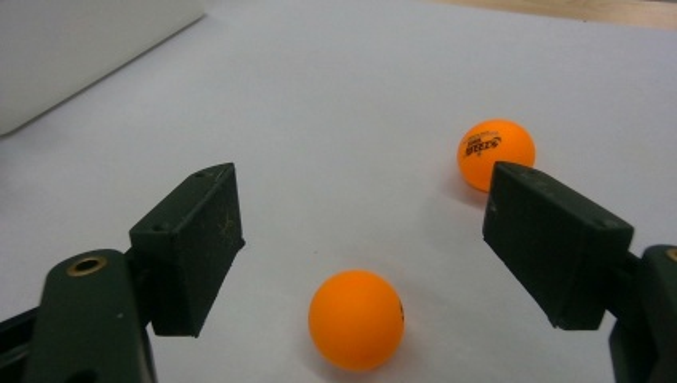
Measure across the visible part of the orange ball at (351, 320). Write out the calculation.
Actual size ≈ 3.7 cm
Opposite edges: (308, 320), (403, 320)
Apparent size = 403 - 308 = 95 px
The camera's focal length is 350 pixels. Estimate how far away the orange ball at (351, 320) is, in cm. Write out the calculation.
Distance = focal length * actual size / apparent size = 350 * 3.7 / 95 = 13.6 cm
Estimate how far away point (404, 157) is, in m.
0.225
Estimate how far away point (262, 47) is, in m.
0.360
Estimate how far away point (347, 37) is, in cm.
34.5
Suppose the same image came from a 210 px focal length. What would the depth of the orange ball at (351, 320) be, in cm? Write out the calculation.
Distance = focal length * actual size / apparent size = 210 * 3.7 / 95 = 8.2 cm
